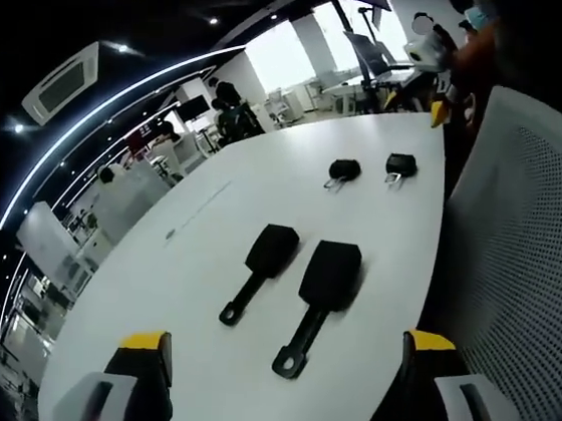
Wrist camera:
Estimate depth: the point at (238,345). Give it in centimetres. 21.5cm.
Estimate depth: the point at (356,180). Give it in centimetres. 37.1cm.
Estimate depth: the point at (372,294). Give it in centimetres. 20.2cm.
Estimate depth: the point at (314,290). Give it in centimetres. 20.9cm.
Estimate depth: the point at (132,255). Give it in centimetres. 58.4cm.
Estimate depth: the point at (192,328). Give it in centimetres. 26.2cm.
